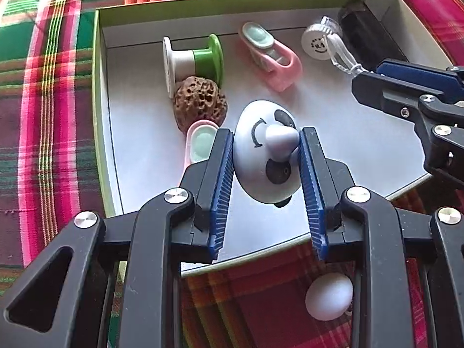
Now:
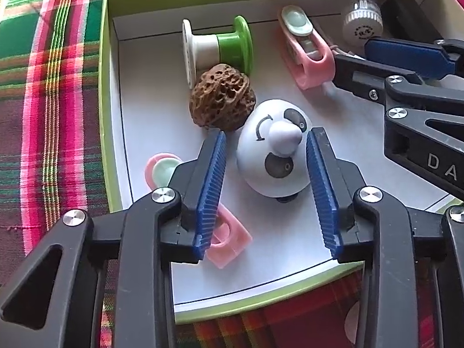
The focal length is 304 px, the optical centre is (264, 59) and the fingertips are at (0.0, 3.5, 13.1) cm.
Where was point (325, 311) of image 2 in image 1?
[291, 283]
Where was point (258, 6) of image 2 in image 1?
[232, 20]
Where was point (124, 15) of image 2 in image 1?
[112, 26]
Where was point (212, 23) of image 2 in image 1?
[190, 34]
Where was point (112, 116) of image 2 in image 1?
[102, 114]
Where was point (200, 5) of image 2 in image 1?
[180, 18]
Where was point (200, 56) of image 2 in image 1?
[178, 68]
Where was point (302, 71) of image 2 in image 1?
[275, 75]
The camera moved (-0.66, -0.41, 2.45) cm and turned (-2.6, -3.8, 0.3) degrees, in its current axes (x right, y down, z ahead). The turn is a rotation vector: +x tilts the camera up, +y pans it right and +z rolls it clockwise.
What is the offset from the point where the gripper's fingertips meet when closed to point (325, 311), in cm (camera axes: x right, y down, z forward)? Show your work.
Match in image 1: (291, 283)
Lens distortion: too large to triangulate
Depth ≈ 9.8 cm
Right of the camera ≈ 2.7 cm
Down from the camera ≈ 11.1 cm
Offset = (right, down, depth) - fingertips = (2.7, 11.1, 9.8) - (0.0, 3.5, 13.1) = (2.7, 7.6, -3.3) cm
Between the fingers? no
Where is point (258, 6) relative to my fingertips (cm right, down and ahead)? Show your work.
Match in image 1: (232, 20)
Lens distortion: small
Corrected for the turn = (232, 20) rotated by (2.6, 3.8, -0.3) degrees = (252, 6)
Disparity in x = 252 - 258 = -6 px, too small to triangulate
Depth ≈ 17.8 cm
Right of the camera = (x - centre x) × depth / focal length = (258 - 264) × 17.8 / 304 = -0.4 cm
Down from the camera = (y - centre y) × depth / focal length = (6 - 59) × 17.8 / 304 = -3.1 cm
Offset = (right, down, depth) - fingertips = (-0.4, -3.1, 17.8) - (0.0, 3.5, 13.1) = (-0.4, -6.6, 4.7) cm
Between the fingers? no
